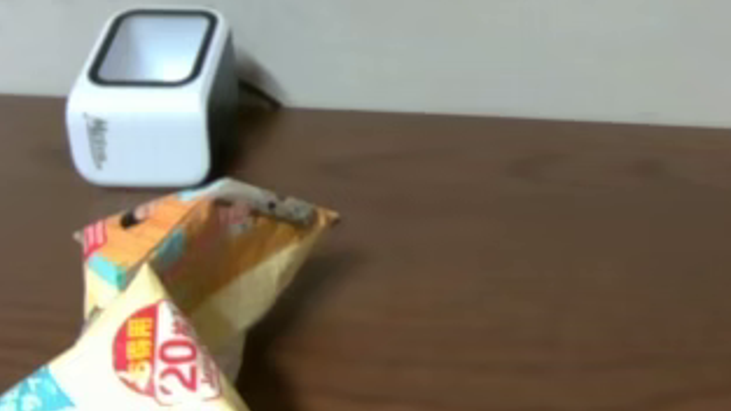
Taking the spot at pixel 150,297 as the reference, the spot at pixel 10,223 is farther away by 23cm.
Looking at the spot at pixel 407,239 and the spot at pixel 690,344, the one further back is the spot at pixel 407,239.
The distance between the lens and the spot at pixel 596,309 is 38cm.
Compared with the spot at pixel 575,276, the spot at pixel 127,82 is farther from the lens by 11cm.
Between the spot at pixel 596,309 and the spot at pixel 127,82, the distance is 32cm.
